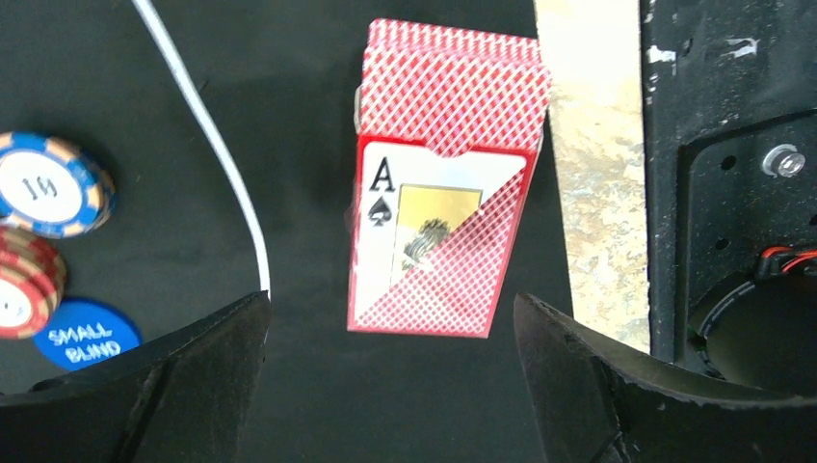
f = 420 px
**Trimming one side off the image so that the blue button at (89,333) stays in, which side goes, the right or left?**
right

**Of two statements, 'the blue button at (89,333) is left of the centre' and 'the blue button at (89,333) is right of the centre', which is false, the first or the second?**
the second

